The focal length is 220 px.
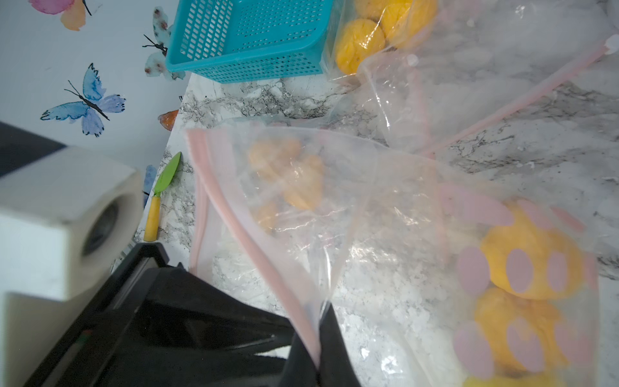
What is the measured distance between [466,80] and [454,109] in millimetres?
39

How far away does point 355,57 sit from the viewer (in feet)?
0.972

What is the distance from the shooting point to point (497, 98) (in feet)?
0.874

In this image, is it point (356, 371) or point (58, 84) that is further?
point (58, 84)

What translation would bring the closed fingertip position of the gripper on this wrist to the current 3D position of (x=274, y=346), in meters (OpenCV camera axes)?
(-0.019, 0.020, 0.010)

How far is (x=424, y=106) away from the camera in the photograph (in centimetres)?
30.2

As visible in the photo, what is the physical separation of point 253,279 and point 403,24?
420mm

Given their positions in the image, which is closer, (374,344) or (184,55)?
(374,344)

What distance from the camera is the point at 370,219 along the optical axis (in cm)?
30.8

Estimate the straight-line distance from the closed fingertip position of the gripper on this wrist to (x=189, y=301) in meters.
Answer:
0.060

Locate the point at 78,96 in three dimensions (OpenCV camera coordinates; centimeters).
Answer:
(-48.7, -18.7, 45.3)

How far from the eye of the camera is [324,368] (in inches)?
2.45

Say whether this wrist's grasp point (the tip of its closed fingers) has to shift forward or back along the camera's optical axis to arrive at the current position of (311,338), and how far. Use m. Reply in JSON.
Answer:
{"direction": "back", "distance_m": 0.023}

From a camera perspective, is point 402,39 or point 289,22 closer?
point 402,39

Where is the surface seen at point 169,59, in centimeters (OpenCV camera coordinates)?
(-27.3, -23.8, 41.5)

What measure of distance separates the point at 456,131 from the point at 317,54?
209 millimetres

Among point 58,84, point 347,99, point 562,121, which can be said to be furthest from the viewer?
point 58,84

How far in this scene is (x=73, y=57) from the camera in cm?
43.2

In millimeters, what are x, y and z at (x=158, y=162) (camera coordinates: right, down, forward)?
(-432, -80, 611)

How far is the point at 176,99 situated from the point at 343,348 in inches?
28.26

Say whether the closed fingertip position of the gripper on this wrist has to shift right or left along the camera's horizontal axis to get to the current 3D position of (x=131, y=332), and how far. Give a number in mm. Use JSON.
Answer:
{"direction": "left", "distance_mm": 77}

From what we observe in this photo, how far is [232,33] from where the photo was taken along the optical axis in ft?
1.634

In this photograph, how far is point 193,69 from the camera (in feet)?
1.291

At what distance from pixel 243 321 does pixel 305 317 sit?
0.040 metres

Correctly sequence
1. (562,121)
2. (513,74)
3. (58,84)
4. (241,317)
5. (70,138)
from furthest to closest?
(70,138), (58,84), (513,74), (562,121), (241,317)

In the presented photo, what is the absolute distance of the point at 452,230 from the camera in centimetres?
26.7

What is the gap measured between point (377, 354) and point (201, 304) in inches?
10.63
